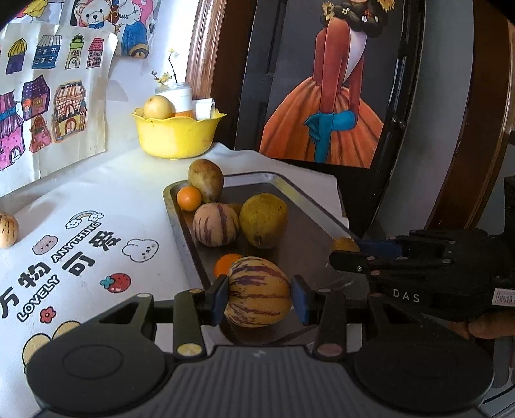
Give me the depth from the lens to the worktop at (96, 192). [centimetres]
Its depth is about 31.8 centimetres.
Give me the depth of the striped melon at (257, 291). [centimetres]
Its depth is about 14.7 centimetres.
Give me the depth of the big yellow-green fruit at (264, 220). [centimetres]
Its depth is about 24.3 centimetres.
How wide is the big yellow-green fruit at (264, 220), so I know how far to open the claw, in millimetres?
roughly 51 millimetres
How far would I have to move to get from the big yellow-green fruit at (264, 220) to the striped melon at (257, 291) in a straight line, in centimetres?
Around 10.7 centimetres, point to point.
